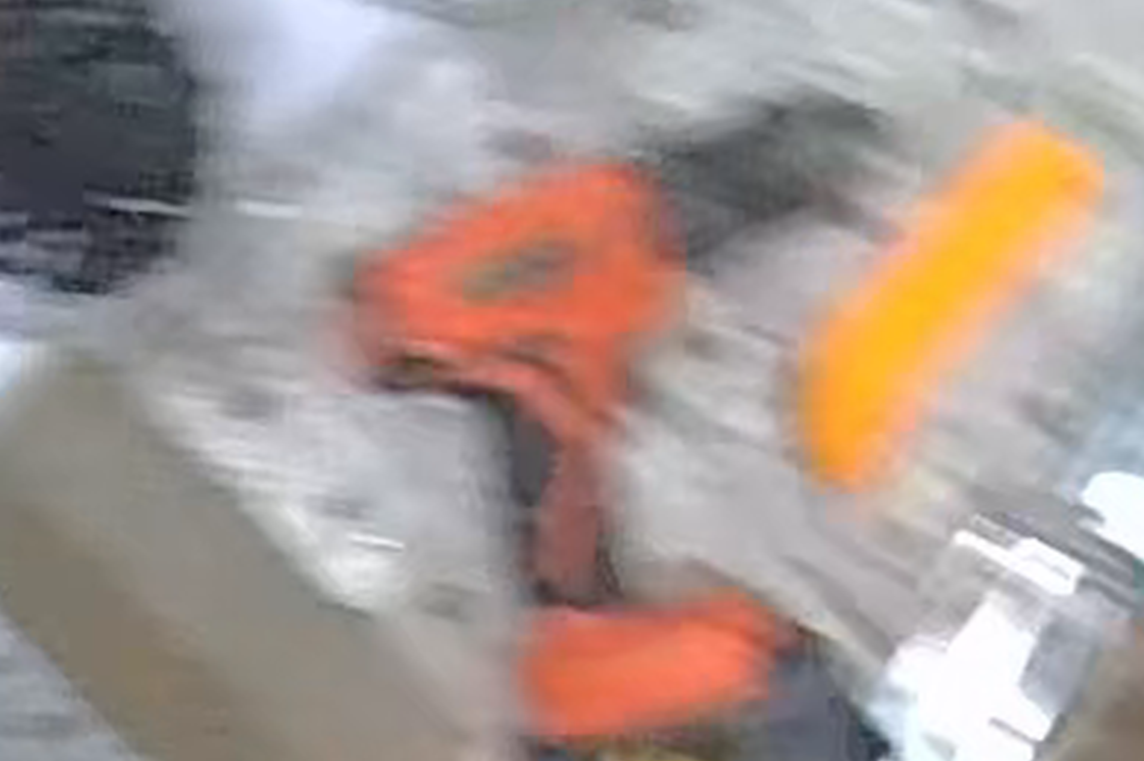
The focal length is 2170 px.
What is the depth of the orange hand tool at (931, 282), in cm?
80.5
